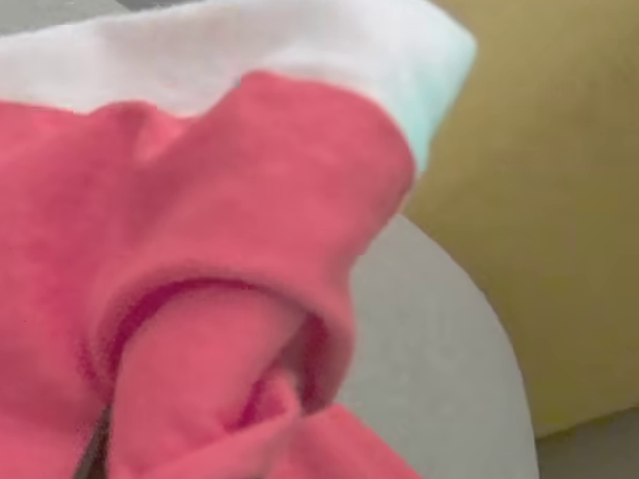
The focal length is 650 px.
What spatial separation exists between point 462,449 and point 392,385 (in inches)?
2.23

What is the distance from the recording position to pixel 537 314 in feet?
1.75

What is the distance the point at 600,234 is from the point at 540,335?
0.10 m

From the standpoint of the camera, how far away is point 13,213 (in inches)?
4.56

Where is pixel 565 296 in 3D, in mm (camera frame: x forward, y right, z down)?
(518, 172, 44)

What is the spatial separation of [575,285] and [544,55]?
0.16m

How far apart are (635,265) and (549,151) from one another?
98mm

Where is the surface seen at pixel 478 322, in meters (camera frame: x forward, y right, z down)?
(0.435, 0.097, 0.053)

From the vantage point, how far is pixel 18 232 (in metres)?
0.11

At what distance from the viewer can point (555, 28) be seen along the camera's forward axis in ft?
1.71

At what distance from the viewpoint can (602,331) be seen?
53.5 centimetres

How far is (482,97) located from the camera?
21.15 inches

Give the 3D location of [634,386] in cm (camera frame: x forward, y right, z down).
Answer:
(57.1, 24.6, 12.0)

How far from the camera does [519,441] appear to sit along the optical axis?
0.39 m

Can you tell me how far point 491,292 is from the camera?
1.730 ft

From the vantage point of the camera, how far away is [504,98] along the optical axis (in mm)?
516
